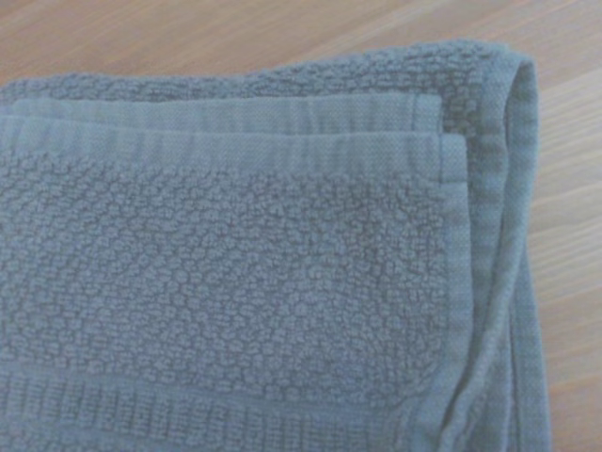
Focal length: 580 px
25cm — is the spot at pixel x=475, y=224 closer than that to the camera? (yes/no)
yes
Measure the spot at pixel x=203, y=427 to the spot at pixel x=259, y=48, straight line.
14.6cm
Tell me: the spot at pixel x=203, y=427 or the spot at pixel x=34, y=91, which is nearer the camera?
the spot at pixel x=203, y=427
Measure how far the spot at pixel x=439, y=196 and the spot at pixel x=228, y=361 are from each other.
9.0cm
Tell me the distance from the camera to the spot at pixel x=439, y=196.
18.6cm
For this photo, is the spot at pixel x=228, y=361 or the spot at pixel x=259, y=48 closer to the camera?
the spot at pixel x=228, y=361
The spot at pixel x=258, y=334 is how far from the camera?
19.4cm
